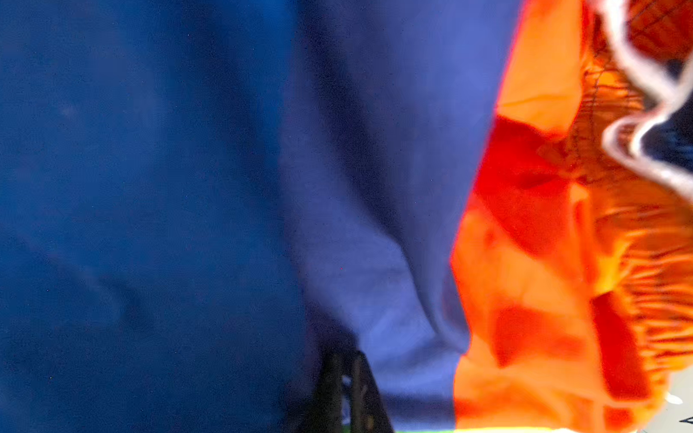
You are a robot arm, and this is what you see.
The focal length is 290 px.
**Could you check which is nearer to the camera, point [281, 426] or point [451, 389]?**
point [281, 426]

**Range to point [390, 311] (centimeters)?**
9.7 centimeters

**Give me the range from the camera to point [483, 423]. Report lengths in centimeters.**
11.9 centimeters

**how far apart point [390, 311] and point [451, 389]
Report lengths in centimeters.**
4.5 centimeters

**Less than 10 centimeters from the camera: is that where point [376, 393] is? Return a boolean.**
true

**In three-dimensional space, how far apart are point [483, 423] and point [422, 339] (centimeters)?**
4.8 centimeters

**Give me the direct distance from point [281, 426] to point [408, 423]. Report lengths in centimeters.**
4.9 centimeters

